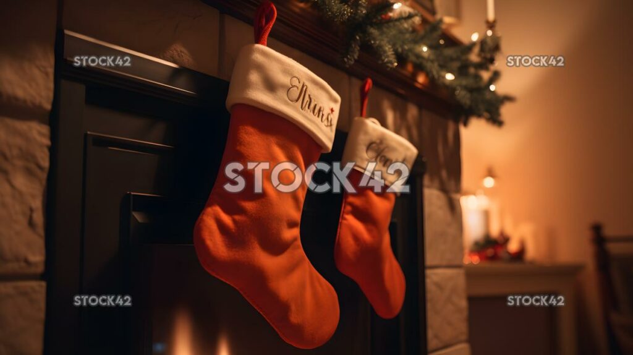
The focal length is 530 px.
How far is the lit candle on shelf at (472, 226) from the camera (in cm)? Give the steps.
Edge pixels: (463, 195), (468, 251)
Physical size ~ 31.8 cm
Size in the image = sqrt((468 - 463)**2 + (251 - 195)**2) = 56 px
Depth = focal length * physical size / size in the image = 530 * 31.8 / 56 = 301.0 cm
